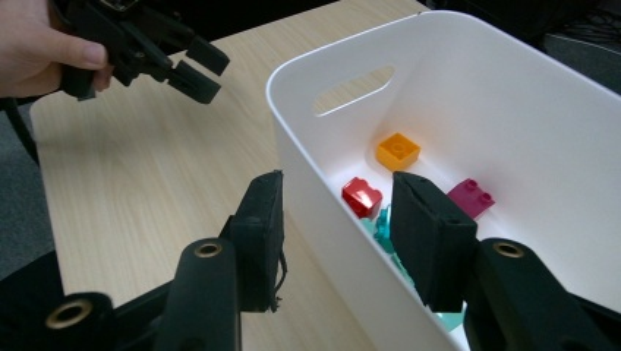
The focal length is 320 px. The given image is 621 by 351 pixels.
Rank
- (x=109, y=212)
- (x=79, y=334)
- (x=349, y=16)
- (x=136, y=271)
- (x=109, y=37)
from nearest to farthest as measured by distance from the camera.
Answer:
1. (x=79, y=334)
2. (x=109, y=37)
3. (x=136, y=271)
4. (x=109, y=212)
5. (x=349, y=16)

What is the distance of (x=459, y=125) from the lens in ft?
0.96

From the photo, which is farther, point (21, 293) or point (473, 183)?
point (21, 293)

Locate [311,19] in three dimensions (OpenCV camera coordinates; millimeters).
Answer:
(2, -252, 514)

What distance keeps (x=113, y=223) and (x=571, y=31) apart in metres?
2.24

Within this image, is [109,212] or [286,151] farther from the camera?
[109,212]

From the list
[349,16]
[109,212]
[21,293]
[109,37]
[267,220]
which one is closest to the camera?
[267,220]

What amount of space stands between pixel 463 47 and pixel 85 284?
370 mm

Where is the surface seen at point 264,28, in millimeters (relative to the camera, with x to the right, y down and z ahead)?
(-72, -230, 498)

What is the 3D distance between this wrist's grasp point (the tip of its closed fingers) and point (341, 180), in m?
0.22

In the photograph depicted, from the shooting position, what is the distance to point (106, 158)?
0.35m

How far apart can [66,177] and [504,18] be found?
1.80 metres

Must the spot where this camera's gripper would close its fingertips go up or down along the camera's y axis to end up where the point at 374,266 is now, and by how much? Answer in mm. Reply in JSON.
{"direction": "down", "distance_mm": 36}

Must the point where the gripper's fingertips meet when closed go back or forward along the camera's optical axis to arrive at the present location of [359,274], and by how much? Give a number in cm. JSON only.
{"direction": "forward", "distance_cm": 6.4}

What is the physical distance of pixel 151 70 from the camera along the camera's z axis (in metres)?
0.26

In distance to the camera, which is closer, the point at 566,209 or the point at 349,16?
the point at 566,209

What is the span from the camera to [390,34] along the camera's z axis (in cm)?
23.9

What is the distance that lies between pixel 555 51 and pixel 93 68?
6.543ft

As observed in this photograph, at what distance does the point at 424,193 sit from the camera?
84 mm

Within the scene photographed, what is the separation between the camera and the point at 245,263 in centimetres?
7.3

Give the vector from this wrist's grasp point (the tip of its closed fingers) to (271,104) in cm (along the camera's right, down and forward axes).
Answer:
(-3.1, -4.7, 6.8)

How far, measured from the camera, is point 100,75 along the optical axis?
28.6 cm

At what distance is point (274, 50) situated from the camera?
46.4 cm

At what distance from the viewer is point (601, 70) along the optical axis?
149.1 cm

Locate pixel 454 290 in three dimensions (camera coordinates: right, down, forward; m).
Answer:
(0.034, 0.027, 0.075)

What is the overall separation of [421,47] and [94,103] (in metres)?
0.39

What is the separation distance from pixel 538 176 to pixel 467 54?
0.367 feet
